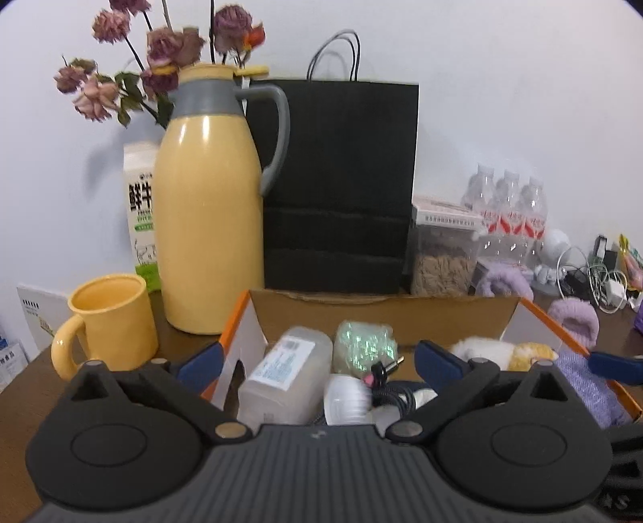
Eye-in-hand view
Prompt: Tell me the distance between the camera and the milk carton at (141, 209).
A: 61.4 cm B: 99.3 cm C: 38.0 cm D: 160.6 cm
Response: C: 38.0 cm

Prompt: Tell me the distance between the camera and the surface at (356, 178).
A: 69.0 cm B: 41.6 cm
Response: B: 41.6 cm

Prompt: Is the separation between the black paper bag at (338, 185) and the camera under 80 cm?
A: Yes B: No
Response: A: Yes

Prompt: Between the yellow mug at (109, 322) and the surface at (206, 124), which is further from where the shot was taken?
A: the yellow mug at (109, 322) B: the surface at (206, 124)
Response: B: the surface at (206, 124)

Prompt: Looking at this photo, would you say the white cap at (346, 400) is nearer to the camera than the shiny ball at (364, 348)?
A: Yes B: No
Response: A: Yes

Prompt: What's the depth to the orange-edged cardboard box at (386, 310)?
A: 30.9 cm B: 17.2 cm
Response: A: 30.9 cm

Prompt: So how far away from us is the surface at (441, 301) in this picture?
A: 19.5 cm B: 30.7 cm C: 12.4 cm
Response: B: 30.7 cm

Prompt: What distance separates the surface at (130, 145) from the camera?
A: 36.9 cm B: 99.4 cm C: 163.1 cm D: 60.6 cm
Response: A: 36.9 cm

